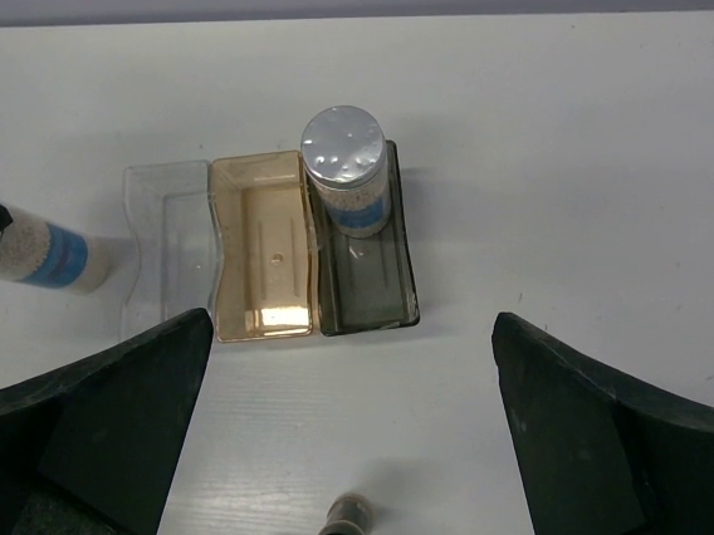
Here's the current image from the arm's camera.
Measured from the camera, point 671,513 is 6.3 centimetres away.
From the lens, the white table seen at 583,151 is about 47.1 centimetres away.
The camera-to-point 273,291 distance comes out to 47.1 centimetres.
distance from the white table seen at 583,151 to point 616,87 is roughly 7.7 centimetres
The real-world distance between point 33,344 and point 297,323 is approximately 25.9 centimetres.
